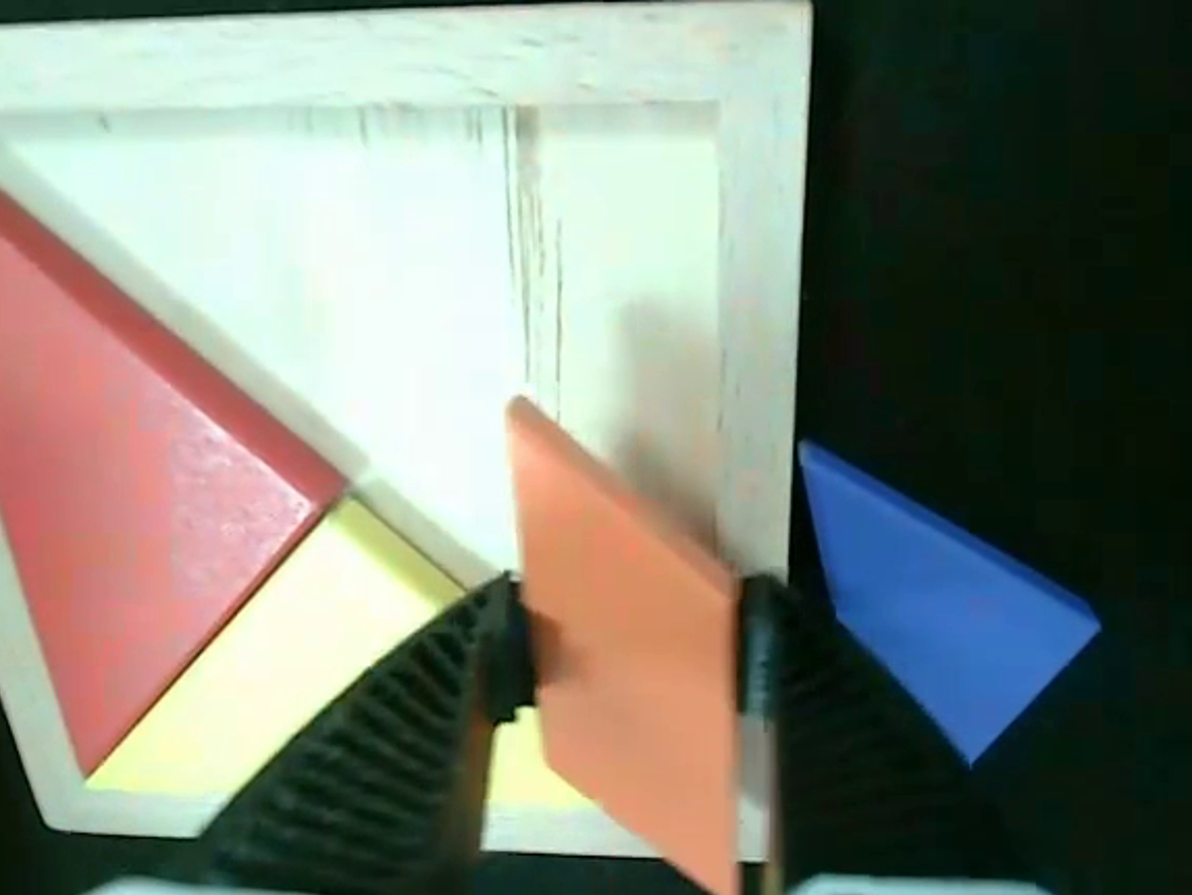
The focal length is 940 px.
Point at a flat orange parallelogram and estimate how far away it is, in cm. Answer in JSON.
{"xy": [627, 667], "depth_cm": 12.3}
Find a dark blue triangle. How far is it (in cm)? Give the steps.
Location: (918, 594)
Edges: (799, 455), (1038, 695)
Size in pixels = √((1038 - 799)² + (695 - 455)²) = 339 px
Physical size ≈ 4.9 cm
Depth = focal length × physical size / size in pixels = 940 × 4.9 / 339 = 13.6 cm
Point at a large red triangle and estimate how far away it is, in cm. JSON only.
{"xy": [117, 479], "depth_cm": 13.3}
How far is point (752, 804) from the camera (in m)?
0.147
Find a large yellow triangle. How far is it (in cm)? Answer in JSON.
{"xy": [306, 667], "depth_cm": 14.6}
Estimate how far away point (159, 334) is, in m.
0.128
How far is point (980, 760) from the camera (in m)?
0.148
